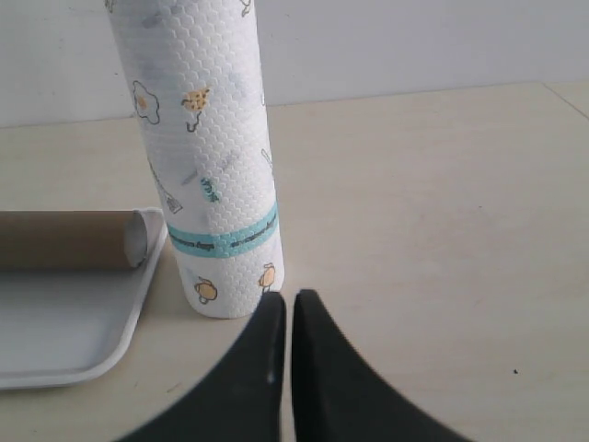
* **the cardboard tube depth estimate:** 0.37 m
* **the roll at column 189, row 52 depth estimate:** 0.24 m
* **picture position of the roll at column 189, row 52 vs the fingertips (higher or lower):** higher
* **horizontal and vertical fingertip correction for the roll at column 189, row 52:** left 0.05 m, up 0.06 m
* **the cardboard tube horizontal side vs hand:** left
